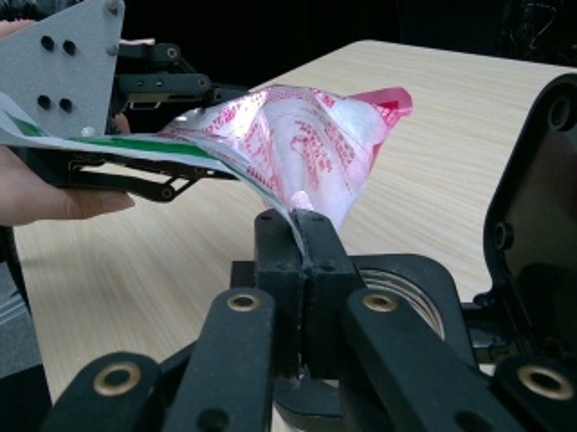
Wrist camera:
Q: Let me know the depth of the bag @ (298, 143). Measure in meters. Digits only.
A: 0.154
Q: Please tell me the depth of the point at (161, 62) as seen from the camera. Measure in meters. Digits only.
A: 0.202
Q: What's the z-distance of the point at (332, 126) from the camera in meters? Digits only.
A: 0.179
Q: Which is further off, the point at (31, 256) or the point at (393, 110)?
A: point at (31, 256)
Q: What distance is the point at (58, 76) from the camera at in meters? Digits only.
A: 0.133
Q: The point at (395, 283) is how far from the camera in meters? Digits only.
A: 0.167
